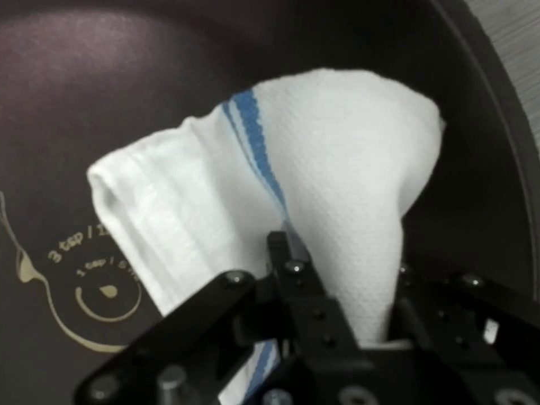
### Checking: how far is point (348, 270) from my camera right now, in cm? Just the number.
12.4

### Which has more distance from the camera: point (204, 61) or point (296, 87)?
point (204, 61)

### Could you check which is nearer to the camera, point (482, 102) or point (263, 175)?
point (482, 102)

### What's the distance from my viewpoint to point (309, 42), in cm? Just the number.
15.6

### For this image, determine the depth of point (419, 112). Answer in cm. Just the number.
14.1

